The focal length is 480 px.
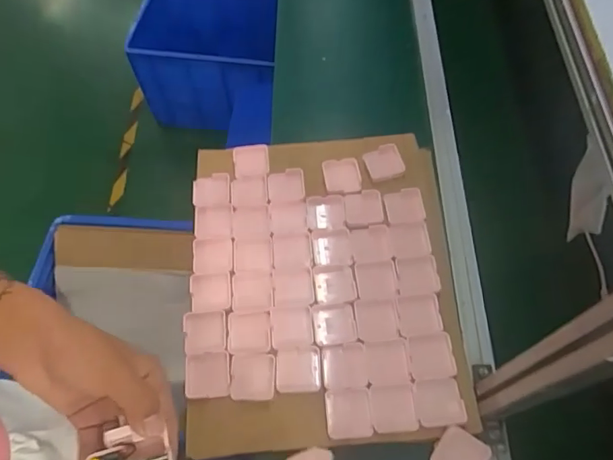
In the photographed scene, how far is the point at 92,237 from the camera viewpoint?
1006 millimetres

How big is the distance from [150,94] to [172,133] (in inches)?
13.30

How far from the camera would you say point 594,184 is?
2.750 feet

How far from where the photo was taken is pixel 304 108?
61.41 inches

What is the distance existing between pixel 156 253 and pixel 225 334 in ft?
1.257

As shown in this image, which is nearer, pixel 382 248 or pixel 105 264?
pixel 382 248

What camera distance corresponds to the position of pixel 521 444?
2.128ft

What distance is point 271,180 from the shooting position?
0.812 meters

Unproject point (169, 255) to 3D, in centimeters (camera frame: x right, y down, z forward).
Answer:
(-28.7, 5.3, 100.7)

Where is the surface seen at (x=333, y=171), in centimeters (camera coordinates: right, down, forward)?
(4.6, -9.9, 81.3)

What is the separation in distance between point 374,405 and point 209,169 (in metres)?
0.464

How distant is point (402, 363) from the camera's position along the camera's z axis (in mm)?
663

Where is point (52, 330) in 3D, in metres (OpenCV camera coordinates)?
(-0.194, 0.076, 0.367)

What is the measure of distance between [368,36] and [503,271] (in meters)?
0.815

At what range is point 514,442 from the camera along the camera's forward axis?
65.2 centimetres

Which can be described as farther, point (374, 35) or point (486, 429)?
point (374, 35)

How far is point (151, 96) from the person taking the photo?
5.592 feet

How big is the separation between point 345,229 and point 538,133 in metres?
0.462

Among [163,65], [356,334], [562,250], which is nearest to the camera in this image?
[356,334]

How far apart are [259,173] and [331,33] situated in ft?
2.663

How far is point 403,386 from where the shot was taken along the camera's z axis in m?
0.652

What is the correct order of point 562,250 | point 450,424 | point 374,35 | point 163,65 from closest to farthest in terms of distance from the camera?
point 450,424 < point 562,250 < point 374,35 < point 163,65

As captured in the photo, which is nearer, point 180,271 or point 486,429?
point 486,429
